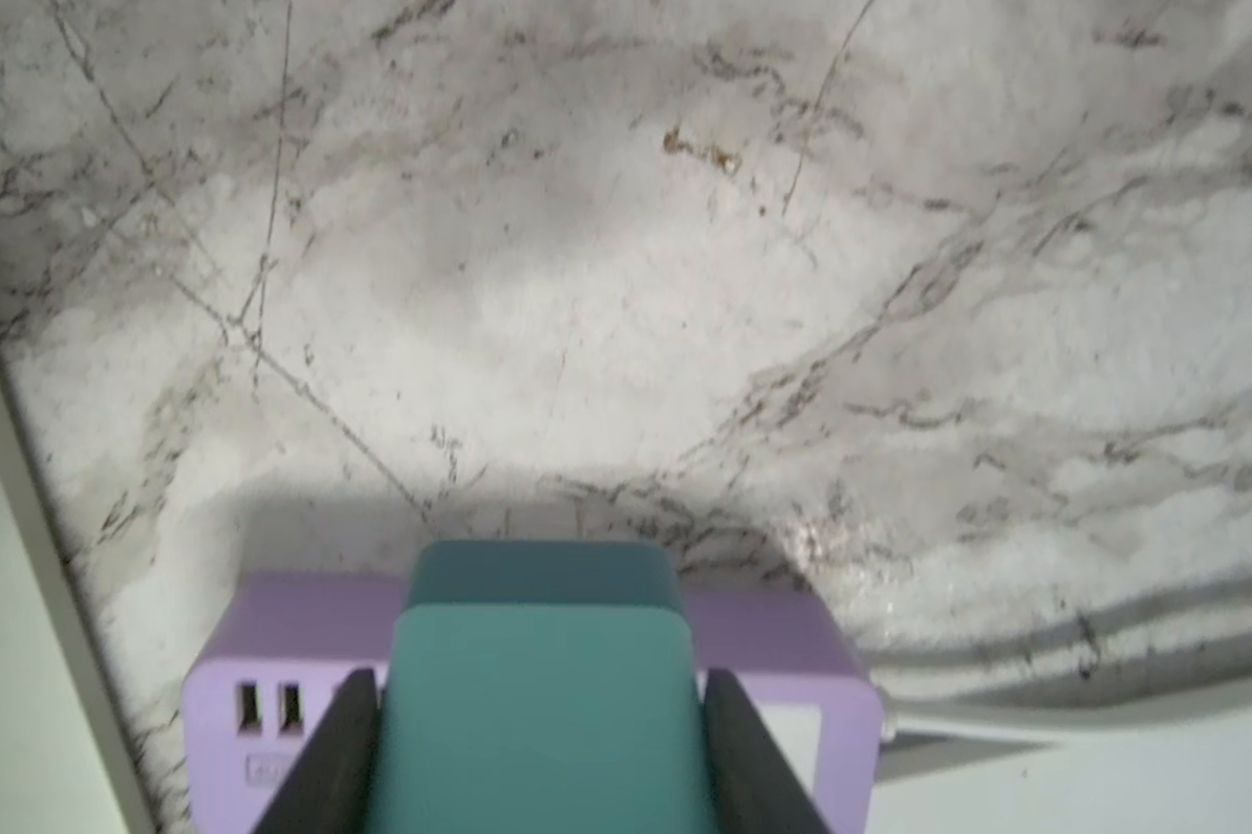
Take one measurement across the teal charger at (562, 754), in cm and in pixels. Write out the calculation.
Physical span ≈ 3.8 cm
Edge pixels: (378, 754), (706, 754)
Span in pixels = 706 − 378 = 328 px
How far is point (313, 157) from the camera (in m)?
0.164
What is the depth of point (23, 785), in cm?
18.1
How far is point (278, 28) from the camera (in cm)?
15.8
